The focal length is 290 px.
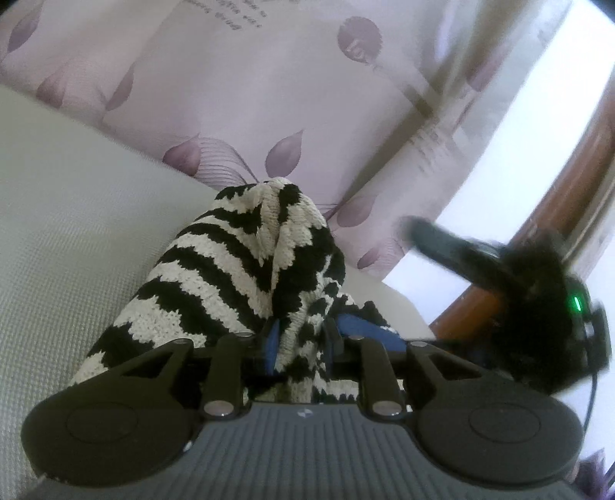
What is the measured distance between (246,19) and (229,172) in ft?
0.76

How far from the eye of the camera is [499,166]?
1.920 feet

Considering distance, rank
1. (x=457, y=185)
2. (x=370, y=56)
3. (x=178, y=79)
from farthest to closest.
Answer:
(x=457, y=185) > (x=370, y=56) > (x=178, y=79)

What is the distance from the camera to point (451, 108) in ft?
1.24

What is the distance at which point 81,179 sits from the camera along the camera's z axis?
0.21m

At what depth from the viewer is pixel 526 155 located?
1.943 ft

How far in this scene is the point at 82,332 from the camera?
12.9 cm

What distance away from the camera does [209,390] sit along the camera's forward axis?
65 millimetres

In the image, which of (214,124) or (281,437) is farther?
(214,124)

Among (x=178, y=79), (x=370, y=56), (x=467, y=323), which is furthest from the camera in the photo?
(x=467, y=323)

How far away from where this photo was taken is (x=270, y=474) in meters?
0.04

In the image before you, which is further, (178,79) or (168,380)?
(178,79)

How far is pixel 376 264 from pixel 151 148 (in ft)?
1.70

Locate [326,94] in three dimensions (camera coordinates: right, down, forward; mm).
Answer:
(34, -241, 382)

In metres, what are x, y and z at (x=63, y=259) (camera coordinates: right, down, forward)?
(-0.169, 0.003, 0.148)

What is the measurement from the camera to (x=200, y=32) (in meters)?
0.24

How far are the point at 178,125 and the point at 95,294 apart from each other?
0.905 feet

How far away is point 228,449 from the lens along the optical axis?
0.05 m

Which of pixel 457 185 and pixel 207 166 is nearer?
pixel 207 166

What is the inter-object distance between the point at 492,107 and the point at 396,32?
0.888 ft

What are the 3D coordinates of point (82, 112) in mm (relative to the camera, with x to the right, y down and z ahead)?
(-313, -202, 276)

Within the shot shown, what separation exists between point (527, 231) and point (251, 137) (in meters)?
0.97

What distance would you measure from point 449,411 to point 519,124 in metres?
0.78
